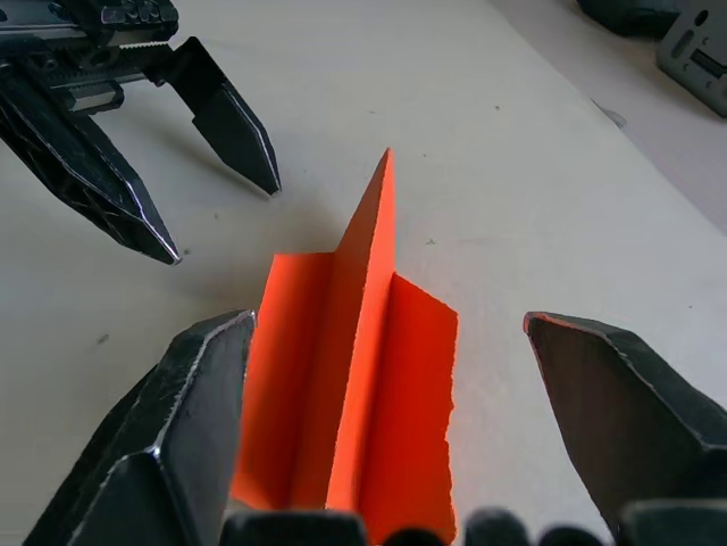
**Question:** What's the 3D distance the point at column 445, row 147 to the point at column 625, row 35?
**Answer:** 28.8 centimeters

**Question:** I want to know how far the point at column 707, row 353 is from the camera.
**Answer:** 19.6 centimeters

**Question:** Guess how far the point at column 64, row 141 is from the lens.
**Answer:** 12.5 centimeters

**Question:** In terms of distance to the camera, which is greater: the point at column 557, row 93 or the point at column 484, row 255?
**Answer:** the point at column 557, row 93

**Question:** Distance of the point at column 625, row 35 from the lens?
**Answer:** 40.7 centimeters

**Question:** Please give distance of the point at column 64, row 141 from the point at column 707, row 353.
**Answer:** 25.9 centimeters

